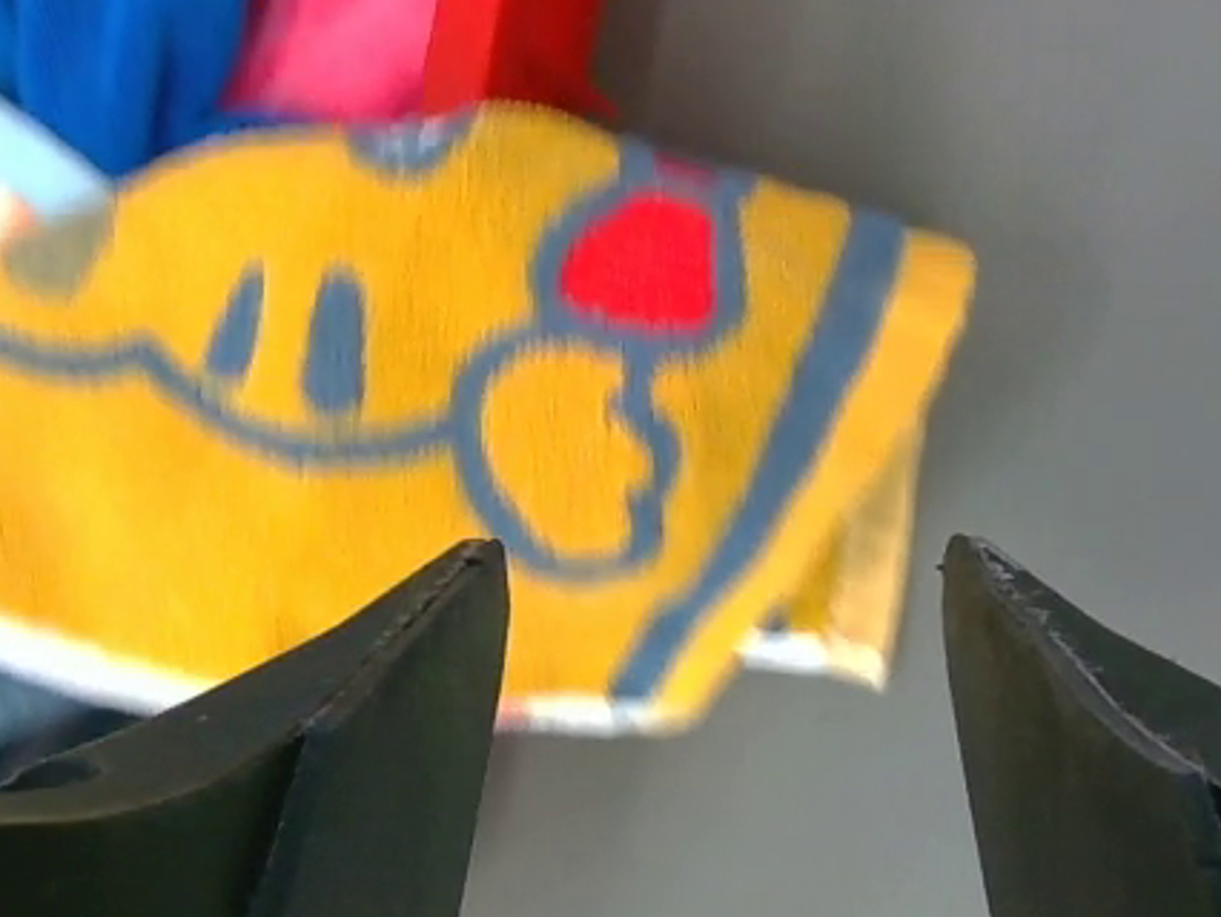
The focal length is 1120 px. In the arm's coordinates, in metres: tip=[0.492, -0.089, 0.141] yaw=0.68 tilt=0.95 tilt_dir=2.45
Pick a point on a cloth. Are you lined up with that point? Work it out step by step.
Cloth: at (121, 465)
Going straight down, the gripper lands at: (813, 542)
Error right in the image ≈ -0.117 m
Error up in the image ≈ 0.015 m
Image right, in the arm's axes = (cos(yaw), sin(yaw)) = (cos(0.68), sin(0.68)) = (0.778, 0.629)
Image up, in the arm's axes = (-sin(yaw), cos(yaw)) = (-0.629, 0.778)
Move = error right × image right + error up × image up = -0.117 × (0.778, 0.629) + 0.015 × (-0.629, 0.778) = (-0.100, -0.062) m
New position = tip + move = (0.492, -0.089) + (-0.100, -0.062) = (0.392, -0.151) m
Distance to move = √((-0.100)² + (-0.062)²) = 0.118 m
Lined up (within 0.02 m)? 0.118 ≥ 0.02, so no
